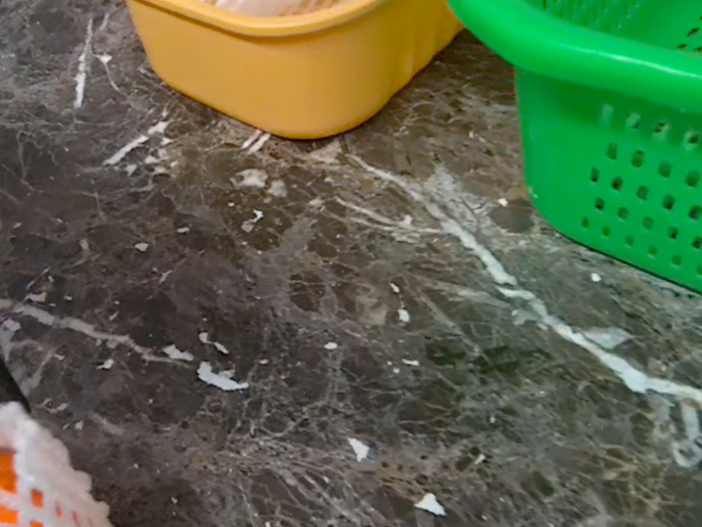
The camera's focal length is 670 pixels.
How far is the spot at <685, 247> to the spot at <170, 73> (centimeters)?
23.1 centimeters
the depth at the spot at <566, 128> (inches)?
9.2 inches
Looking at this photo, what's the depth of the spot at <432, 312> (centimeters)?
26.6 centimeters
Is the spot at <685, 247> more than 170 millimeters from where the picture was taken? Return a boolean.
true
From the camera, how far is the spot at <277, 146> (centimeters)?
33.0 centimeters
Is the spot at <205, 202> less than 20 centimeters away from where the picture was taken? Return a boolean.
false
